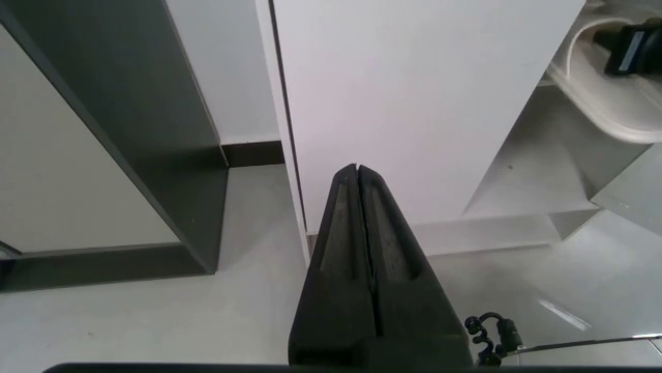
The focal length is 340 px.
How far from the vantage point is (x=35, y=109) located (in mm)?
303

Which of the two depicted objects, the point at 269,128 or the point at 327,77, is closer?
the point at 327,77

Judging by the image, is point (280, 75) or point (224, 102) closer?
point (280, 75)

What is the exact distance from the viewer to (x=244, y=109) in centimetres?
66.2

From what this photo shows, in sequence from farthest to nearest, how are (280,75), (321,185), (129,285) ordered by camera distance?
(129,285), (321,185), (280,75)

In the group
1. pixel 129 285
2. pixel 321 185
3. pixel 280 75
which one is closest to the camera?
pixel 280 75

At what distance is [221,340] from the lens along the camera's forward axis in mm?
565

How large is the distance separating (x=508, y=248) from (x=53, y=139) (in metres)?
0.72

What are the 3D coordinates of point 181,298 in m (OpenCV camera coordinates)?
(-0.264, 0.191, 0.602)

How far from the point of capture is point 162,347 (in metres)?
0.56

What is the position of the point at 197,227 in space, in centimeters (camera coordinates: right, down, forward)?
(-21.8, 5.9, 55.8)

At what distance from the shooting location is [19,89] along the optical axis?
0.939ft

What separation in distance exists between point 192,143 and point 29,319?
422 mm

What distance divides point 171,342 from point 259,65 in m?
0.49

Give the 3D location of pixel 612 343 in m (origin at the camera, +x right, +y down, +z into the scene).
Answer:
(0.472, 0.252, 0.559)

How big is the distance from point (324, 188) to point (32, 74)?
0.30 meters

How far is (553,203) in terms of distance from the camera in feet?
1.77

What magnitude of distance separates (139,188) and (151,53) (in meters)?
0.18

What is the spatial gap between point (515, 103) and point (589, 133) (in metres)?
0.30

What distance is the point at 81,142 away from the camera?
0.34 metres

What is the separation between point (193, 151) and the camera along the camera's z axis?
568mm

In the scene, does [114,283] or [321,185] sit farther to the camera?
[114,283]

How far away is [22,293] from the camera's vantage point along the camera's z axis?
60.9 centimetres
